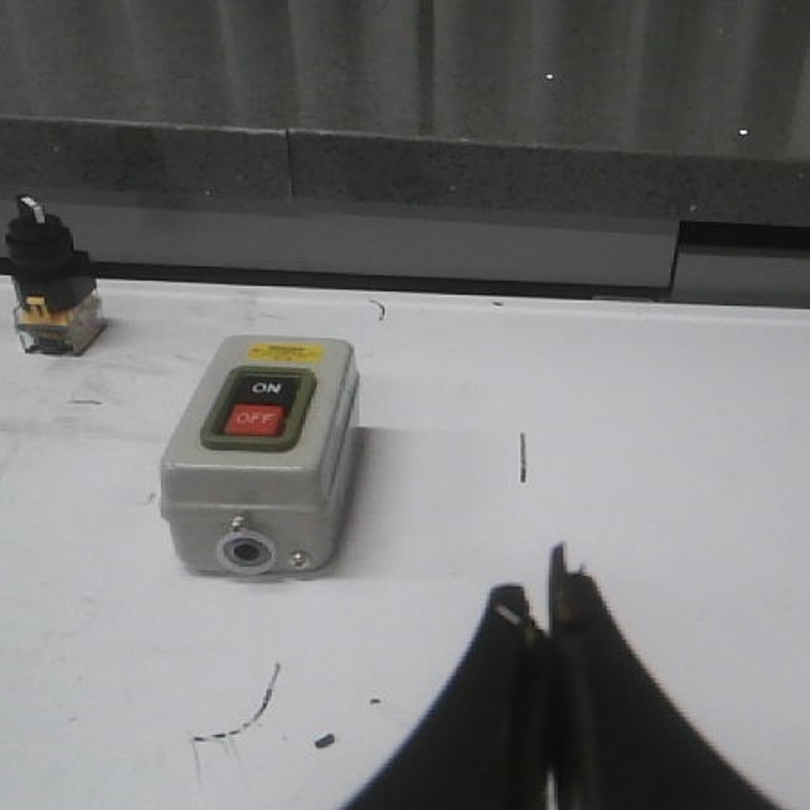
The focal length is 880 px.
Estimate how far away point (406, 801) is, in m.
0.067
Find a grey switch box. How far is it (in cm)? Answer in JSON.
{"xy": [263, 455], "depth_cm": 30.7}
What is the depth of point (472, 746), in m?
0.074
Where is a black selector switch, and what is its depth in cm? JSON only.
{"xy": [49, 283], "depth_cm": 43.0}
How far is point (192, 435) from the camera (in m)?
0.314
